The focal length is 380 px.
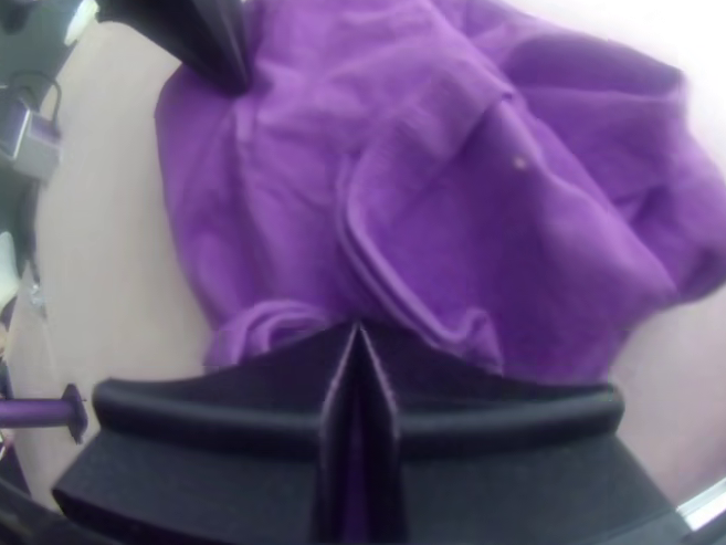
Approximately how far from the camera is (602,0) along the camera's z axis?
0.421ft

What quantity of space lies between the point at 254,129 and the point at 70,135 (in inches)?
16.30

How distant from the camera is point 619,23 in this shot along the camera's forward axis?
0.12m

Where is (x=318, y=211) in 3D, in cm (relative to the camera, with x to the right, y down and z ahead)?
(-1.5, -2.0, 12.7)

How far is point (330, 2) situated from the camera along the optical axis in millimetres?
144

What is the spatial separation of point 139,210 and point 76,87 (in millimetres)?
351

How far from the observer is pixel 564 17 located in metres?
0.14

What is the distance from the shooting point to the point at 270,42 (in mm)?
147

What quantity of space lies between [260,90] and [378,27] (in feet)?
0.19

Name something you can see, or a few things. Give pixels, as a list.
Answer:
- shirt [537,232]

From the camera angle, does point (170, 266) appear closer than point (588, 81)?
No

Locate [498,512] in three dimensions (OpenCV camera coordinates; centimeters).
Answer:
(1.4, 2.6, 3.3)

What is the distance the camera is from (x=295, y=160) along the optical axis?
5.14 inches

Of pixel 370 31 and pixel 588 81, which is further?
pixel 370 31

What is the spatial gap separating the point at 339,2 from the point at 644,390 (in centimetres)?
21.4

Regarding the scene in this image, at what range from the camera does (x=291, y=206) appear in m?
0.13

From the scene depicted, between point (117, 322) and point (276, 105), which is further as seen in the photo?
point (117, 322)

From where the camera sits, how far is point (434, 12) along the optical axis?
0.13 meters
